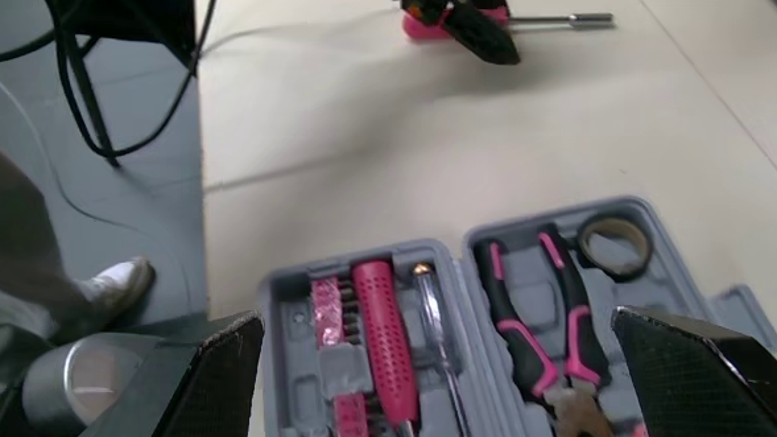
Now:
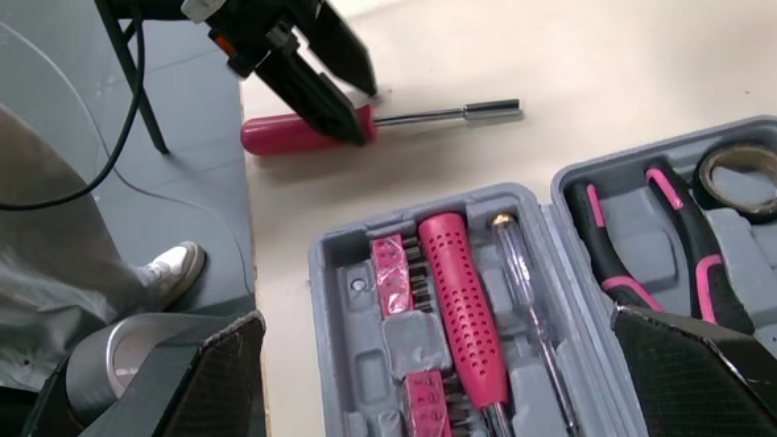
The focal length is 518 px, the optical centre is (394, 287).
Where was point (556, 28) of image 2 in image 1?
[478, 104]
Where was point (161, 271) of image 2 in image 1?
[106, 286]
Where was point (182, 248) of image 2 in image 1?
[130, 264]
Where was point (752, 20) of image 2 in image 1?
[631, 112]
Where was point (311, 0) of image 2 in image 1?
moved
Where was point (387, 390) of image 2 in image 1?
[319, 409]
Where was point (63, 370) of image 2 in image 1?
[20, 385]
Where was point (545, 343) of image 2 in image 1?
[449, 373]
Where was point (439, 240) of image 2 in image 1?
[369, 284]
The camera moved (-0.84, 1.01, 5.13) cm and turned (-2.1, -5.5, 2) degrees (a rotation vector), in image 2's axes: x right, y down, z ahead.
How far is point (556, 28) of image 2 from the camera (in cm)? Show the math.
Match in image 1: (478, 104)
Lens distortion: small
Corrected for the turn = (478, 104) rotated by (2.1, 5.5, -2) degrees = (524, 75)
Parallax in y = 75 - 28 = 47 px
Pixels from centre = 75 - 287 = -212 px
Depth = (focal length * move down - pixels from centre * move ahead) / parallax = (518 * 1.01 - (-212) * 5.13) / 47 = (523.18 - (-1087.56)) / 47 = 1610.74 / 47 = 34.3 cm
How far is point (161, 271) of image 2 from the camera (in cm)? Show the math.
Match in image 1: (106, 286)
Lens distortion: small
Corrected for the turn = (106, 286) rotated by (2.1, 5.5, -2) degrees = (168, 276)
Parallax in x = 168 - 161 = 7 px, too small to triangulate
Estimated depth: about 115.3 cm
